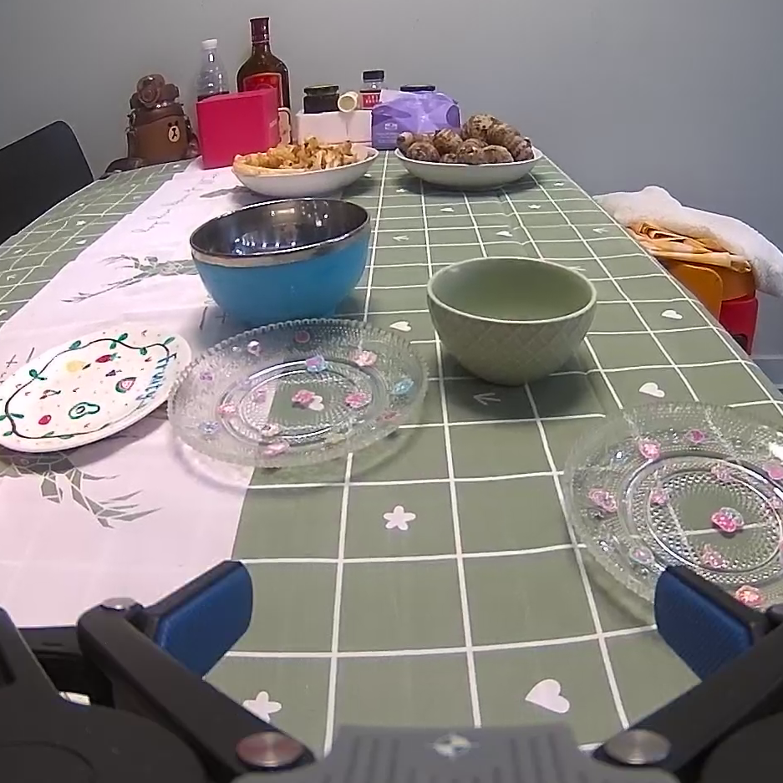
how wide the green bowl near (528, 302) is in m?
0.085
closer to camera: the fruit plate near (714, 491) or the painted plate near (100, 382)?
fruit plate
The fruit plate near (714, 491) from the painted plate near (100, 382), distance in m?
0.367
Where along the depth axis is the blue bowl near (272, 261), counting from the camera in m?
0.361
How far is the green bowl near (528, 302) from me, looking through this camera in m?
0.391
